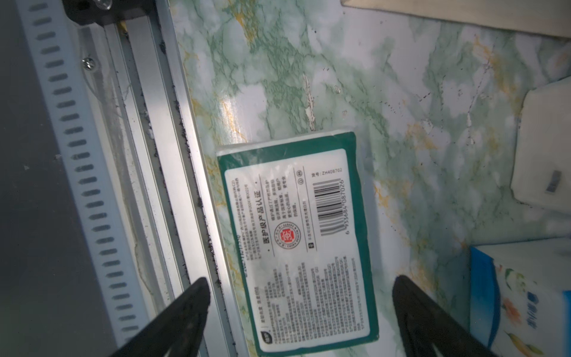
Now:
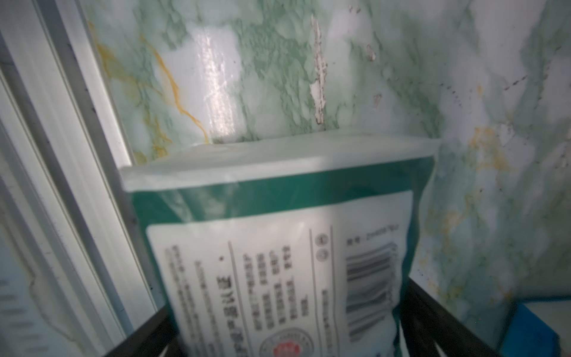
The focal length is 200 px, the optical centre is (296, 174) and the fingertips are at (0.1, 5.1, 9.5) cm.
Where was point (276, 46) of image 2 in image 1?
[285, 91]
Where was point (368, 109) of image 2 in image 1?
[340, 119]
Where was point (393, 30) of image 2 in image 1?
[348, 76]
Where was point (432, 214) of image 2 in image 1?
[392, 183]
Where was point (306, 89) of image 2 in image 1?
[303, 111]
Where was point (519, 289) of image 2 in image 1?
[472, 239]
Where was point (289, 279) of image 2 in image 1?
[285, 193]
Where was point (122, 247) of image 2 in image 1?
[190, 220]
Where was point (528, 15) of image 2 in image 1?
[421, 61]
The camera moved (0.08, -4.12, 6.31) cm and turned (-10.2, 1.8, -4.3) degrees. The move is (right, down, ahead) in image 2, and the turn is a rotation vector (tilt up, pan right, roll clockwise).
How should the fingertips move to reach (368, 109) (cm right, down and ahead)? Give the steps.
Match in image 1: (340, 119)
Lens distortion: small, but non-square pixels can throw off triangulation
Estimated depth: about 10.1 cm
Right of the camera: about 3.6 cm
Down from the camera: about -3.1 cm
Offset = (right, down, depth) - fingertips = (3.6, -3.1, 10.1) - (0.1, 5.1, 9.5) = (3.5, -8.2, 0.6) cm
Between the fingers? no
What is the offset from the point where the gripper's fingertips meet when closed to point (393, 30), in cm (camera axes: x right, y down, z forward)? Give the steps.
Match in image 1: (348, 76)
Lens distortion: small
Without the rotation = (348, 76) rotated by (10.2, -1.8, 4.3) degrees = (356, 33)
Disparity in x = 356 - 393 = -37 px
Pixels from centre = 356 - 296 = 60 px
Depth = (focal length * move right - pixels from centre * move ahead) / disparity = (200 * 0.08 - 60 * 6.31) / (-37) = (16 - 378.6) / (-37) = -362.6 / (-37) = 9.8 cm
Right of the camera: about 4.7 cm
Down from the camera: about -6.6 cm
Offset = (right, down, depth) - fingertips = (4.7, -6.6, 9.8) - (0.1, 5.1, 9.5) = (4.6, -11.7, 0.3) cm
Between the fingers? no
